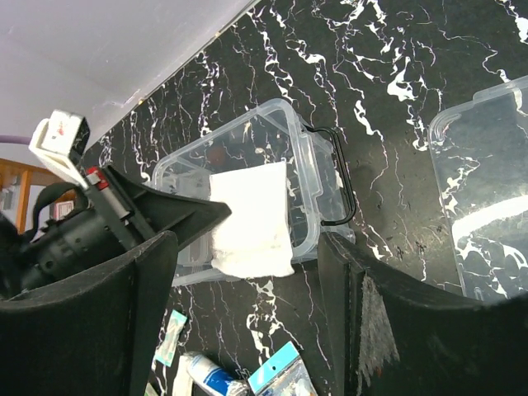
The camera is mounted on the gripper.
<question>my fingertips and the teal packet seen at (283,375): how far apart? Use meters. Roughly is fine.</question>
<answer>0.31</answer>
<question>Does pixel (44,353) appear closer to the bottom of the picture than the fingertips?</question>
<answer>yes</answer>
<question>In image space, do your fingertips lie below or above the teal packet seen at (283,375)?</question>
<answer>above</answer>
